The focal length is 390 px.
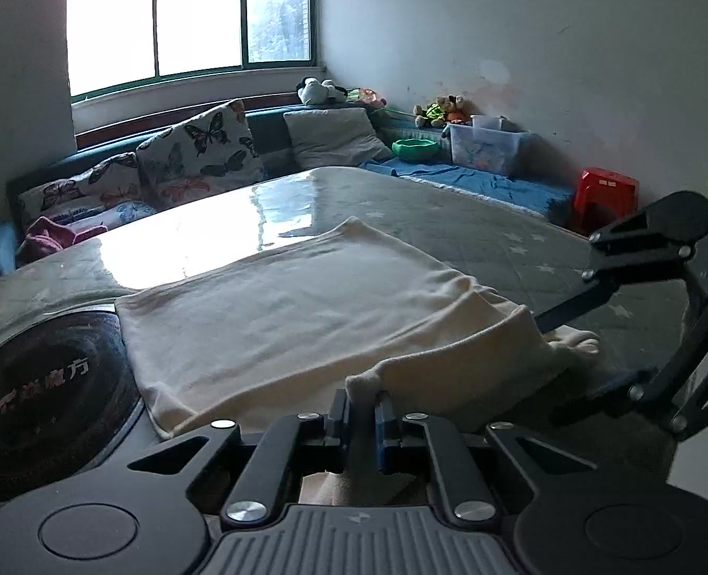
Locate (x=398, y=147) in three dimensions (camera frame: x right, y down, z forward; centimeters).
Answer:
(25.8, -82.0, 218.5)

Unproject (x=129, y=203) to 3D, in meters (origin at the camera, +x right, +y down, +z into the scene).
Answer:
(-1.005, -0.388, 1.519)

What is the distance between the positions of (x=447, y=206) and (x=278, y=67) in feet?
9.400

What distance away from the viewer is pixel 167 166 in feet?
5.482

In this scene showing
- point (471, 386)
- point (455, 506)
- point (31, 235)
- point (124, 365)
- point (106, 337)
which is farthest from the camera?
point (31, 235)

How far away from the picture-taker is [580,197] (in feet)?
5.255

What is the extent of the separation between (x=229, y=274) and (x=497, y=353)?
0.913 feet

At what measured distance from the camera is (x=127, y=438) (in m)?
0.204

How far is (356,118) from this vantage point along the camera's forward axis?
90.86 inches

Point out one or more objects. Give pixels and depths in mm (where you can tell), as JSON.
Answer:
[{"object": "cream garment", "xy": [296, 313], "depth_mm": 311}, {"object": "black round hob", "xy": [28, 392]}, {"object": "red stool", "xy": [606, 192], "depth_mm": 1496}]

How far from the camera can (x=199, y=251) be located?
43.7 centimetres

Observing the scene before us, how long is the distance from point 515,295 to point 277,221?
1.049ft

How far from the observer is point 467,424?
182 millimetres

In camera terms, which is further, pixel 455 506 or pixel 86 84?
pixel 86 84

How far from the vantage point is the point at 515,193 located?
1.679 meters

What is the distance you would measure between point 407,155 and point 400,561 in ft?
7.524

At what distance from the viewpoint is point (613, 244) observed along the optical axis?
8.25 inches

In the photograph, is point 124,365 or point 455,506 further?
point 124,365
